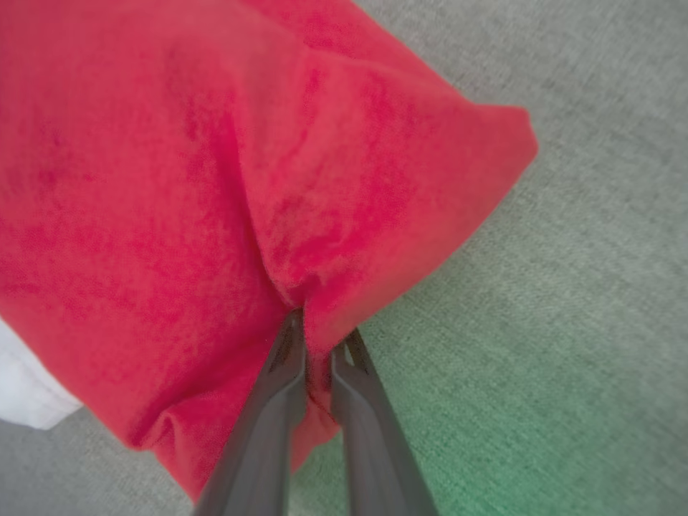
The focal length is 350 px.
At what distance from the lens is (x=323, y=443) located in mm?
96

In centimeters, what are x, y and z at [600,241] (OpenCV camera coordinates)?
(6.7, -0.4, 9.7)

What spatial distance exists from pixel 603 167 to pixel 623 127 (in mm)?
12

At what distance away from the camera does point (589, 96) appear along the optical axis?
10.4 cm

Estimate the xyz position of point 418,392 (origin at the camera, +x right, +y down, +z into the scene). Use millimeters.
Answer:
(21, 38, 98)

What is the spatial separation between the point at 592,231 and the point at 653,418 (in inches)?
1.94

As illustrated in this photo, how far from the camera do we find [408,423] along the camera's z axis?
0.098 metres

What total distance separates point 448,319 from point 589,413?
0.138ft

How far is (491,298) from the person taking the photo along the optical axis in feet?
0.324

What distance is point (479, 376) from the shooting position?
96 millimetres

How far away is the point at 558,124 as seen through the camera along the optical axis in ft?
0.341

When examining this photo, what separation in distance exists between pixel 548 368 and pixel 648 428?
28 mm

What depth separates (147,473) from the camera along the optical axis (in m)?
0.112

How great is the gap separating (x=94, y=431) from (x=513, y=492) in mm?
140

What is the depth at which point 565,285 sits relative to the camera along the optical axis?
9.7cm

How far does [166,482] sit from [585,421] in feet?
0.423

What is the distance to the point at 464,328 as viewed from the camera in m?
0.099

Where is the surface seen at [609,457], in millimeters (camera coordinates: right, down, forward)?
(68, 51, 89)
